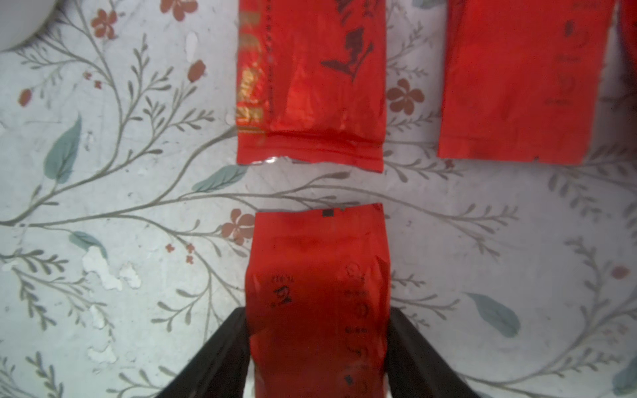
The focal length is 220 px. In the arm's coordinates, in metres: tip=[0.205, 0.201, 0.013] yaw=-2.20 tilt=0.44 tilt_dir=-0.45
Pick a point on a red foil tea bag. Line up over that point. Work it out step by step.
Red foil tea bag: at (317, 275)
Spot straight below the gripper: (317, 322)
Gap right in the image ~ 0.001 m
Gap up in the image ~ 0.026 m
Image right, in the arm's axes = (cos(yaw), sin(yaw)) = (cos(-2.20), sin(-2.20)) = (-0.589, -0.808)
Image up, in the arm's axes = (-sin(yaw), cos(yaw)) = (0.808, -0.589)
Move = gap right * image right + gap up * image up = 0.001 * (-0.589, -0.808) + 0.026 * (0.808, -0.589) = (0.020, -0.016) m
Goal = tip + move = (0.205, 0.201) + (0.020, -0.016) = (0.225, 0.185) m
Length of the move = sqrt(0.020**2 + (-0.016)**2) = 0.026 m
Lined up already (within 0.02 m)? 0.026 >= 0.02, so no
